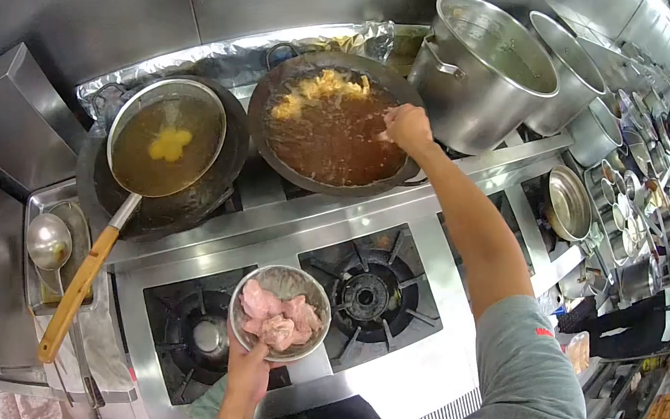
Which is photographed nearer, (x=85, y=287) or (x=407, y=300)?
(x=85, y=287)

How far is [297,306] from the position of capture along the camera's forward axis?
0.48 meters

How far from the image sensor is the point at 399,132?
1.716 ft

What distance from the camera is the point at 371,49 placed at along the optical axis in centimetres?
77.6

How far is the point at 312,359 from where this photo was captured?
2.078 ft

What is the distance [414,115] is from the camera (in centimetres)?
52.6

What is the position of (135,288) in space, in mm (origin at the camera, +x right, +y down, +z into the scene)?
(-491, 206, 607)

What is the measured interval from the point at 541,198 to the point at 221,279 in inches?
42.02

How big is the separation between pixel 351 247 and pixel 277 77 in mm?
461

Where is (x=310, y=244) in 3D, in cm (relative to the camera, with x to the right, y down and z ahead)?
(-7.0, 9.8, 84.3)

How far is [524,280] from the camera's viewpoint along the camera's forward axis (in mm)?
304

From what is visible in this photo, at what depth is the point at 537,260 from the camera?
0.84 m

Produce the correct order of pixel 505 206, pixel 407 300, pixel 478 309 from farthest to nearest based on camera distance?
pixel 505 206 > pixel 407 300 > pixel 478 309

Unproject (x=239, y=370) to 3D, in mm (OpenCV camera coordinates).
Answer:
(-131, 234, 369)

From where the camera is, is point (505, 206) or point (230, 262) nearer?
point (230, 262)

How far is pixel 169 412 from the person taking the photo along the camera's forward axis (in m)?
0.52

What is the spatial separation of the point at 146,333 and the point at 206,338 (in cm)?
15.5

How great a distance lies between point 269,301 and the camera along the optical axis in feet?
1.59

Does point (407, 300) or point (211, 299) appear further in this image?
point (407, 300)

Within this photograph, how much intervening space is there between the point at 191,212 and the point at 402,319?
552 millimetres

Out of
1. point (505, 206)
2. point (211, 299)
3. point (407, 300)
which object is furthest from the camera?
point (505, 206)

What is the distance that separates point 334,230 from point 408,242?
21.4 centimetres

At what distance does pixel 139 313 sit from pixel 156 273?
116 mm
